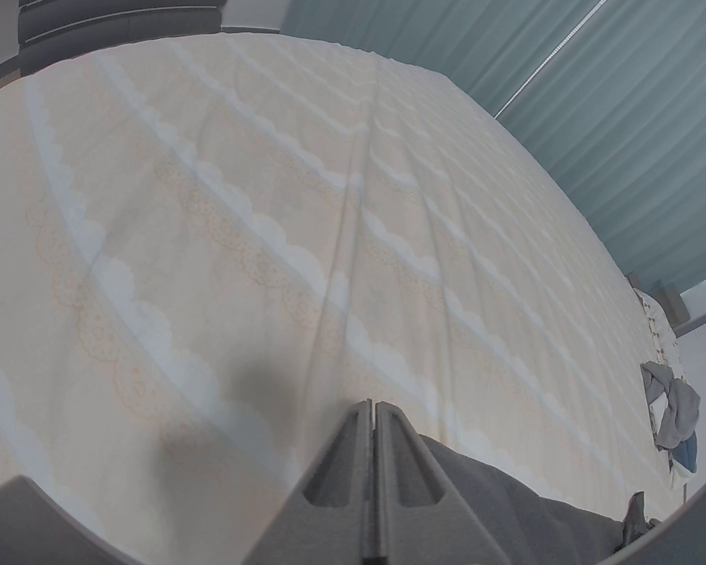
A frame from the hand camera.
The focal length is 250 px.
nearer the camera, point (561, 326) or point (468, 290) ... point (468, 290)
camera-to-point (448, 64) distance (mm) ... 1048
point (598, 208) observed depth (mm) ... 1019
